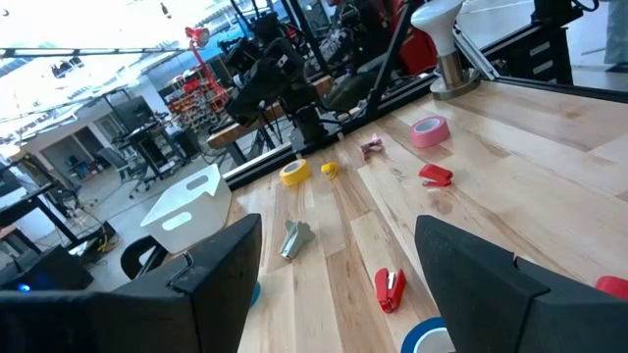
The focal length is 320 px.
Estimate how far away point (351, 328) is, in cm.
28.5
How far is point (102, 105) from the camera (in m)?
4.434
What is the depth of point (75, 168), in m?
4.414
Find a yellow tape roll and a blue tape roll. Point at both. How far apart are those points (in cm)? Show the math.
Yellow tape roll: pixel (295, 172), depth ≈ 63.3 cm
Blue tape roll: pixel (433, 324), depth ≈ 22.8 cm
Difference in the image plane ≈ 17.3 cm
Depth difference = 63.3 - 22.8 = 40.5 cm
Straight-line distance = sqrt(difference in the image plane^2 + depth difference^2) = sqrt(17.3^2 + 40.5^2) = 44.0 cm
